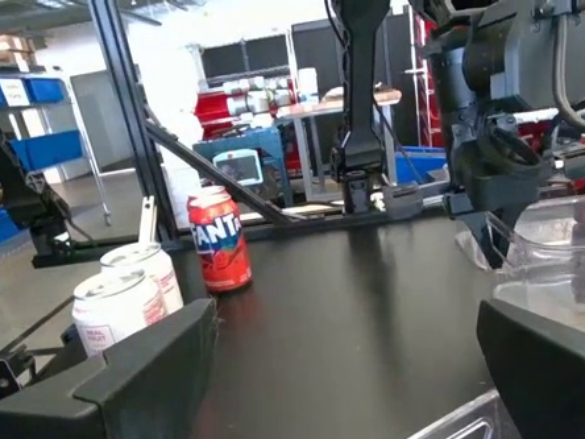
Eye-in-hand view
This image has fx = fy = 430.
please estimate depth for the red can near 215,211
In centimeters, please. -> The distance from the camera to the red can near 215,211 is 53.7 centimeters.
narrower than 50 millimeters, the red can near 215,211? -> No.
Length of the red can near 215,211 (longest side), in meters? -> Based on the photo, the length of the red can near 215,211 is estimated at 0.124 meters.
